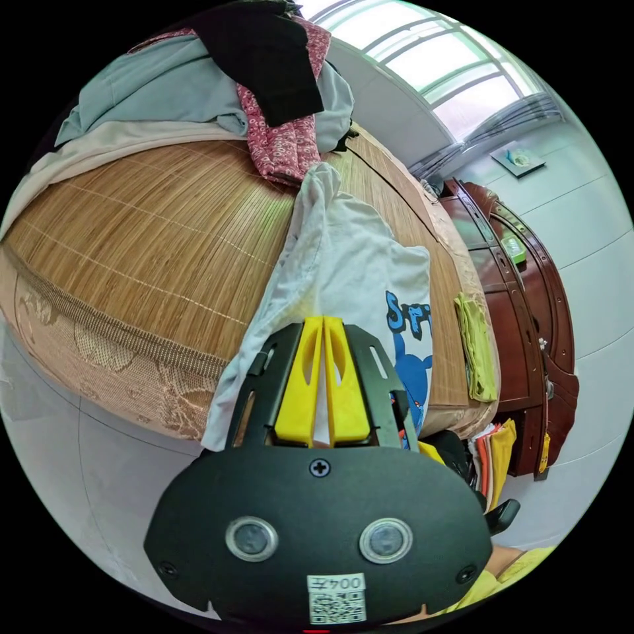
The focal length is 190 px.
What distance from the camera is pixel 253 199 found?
24.2 cm

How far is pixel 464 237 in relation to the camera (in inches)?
49.08

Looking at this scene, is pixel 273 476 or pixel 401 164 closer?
pixel 273 476

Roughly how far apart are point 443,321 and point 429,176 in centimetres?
258.3

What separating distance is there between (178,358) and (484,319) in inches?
51.48

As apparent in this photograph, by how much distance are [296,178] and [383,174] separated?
0.714 meters

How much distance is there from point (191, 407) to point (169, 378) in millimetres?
36

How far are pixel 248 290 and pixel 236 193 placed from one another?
171 millimetres

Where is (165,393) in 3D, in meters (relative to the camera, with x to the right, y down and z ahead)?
(-0.149, 0.066, 0.132)

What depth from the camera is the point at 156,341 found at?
12.7 cm

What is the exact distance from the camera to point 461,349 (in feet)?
2.057

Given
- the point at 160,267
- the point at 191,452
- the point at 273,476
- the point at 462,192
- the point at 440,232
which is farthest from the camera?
the point at 462,192

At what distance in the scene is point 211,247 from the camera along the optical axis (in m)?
0.185

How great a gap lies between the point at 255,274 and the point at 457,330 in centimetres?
77.7

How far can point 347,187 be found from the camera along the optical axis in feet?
1.456

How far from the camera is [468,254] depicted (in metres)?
1.132

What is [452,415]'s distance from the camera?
0.449 metres

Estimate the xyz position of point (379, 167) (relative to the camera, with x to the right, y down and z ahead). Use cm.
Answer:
(30.3, -81.7, 73.8)

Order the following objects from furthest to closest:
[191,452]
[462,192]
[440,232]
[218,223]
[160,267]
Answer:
[462,192]
[440,232]
[191,452]
[218,223]
[160,267]

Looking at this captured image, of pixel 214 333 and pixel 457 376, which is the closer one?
pixel 214 333

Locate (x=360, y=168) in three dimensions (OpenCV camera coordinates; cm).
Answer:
(15.8, -62.5, 58.1)

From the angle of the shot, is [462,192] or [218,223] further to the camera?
[462,192]

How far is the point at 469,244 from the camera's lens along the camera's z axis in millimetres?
1199
